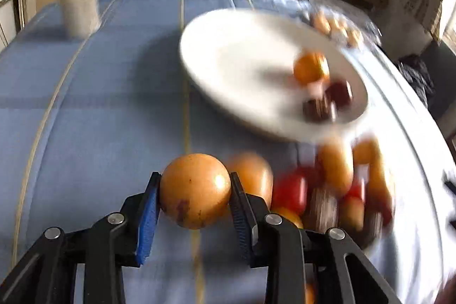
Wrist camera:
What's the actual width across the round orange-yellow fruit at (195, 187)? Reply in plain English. A gripper closing on the round orange-yellow fruit at (195, 187) needs an opening of about 36 mm.
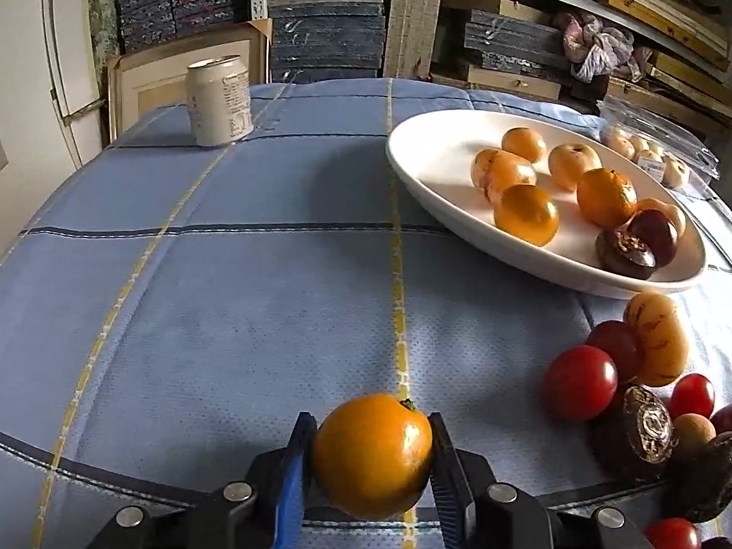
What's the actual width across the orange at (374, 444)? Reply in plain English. A gripper closing on the orange at (374, 444) needs an opening of about 33 mm.
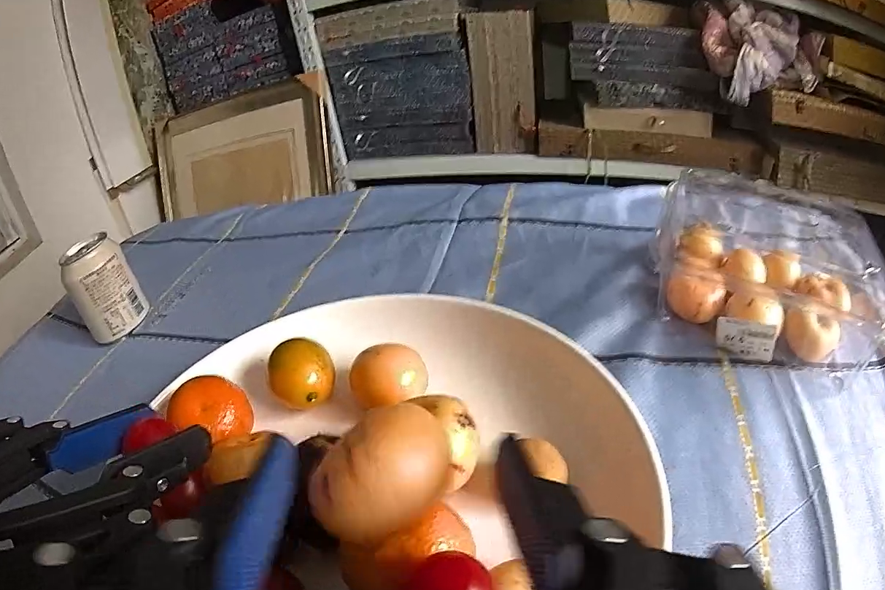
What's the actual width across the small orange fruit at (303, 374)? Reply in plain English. A gripper closing on the small orange fruit at (303, 374) needs an opening of about 36 mm.
